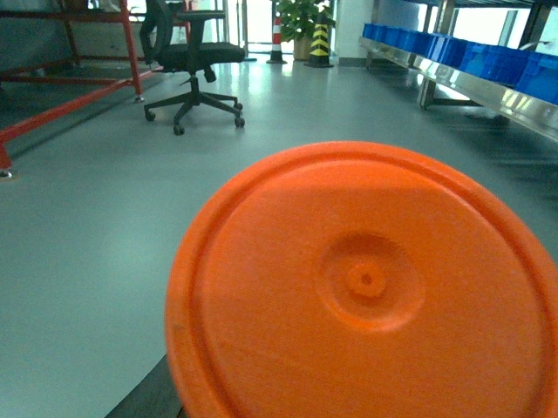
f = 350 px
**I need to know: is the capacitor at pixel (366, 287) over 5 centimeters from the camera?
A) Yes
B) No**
A) Yes

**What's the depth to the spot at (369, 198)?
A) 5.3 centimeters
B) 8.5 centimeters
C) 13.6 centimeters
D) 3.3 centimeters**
B) 8.5 centimeters

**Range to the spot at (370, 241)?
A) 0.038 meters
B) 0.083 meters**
B) 0.083 meters

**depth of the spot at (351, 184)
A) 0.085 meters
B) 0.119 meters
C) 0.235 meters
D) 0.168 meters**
A) 0.085 meters

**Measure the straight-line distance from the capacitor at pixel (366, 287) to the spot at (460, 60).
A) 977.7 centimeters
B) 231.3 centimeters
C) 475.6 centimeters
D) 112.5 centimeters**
B) 231.3 centimeters

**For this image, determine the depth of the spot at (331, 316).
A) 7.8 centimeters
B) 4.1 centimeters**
A) 7.8 centimeters

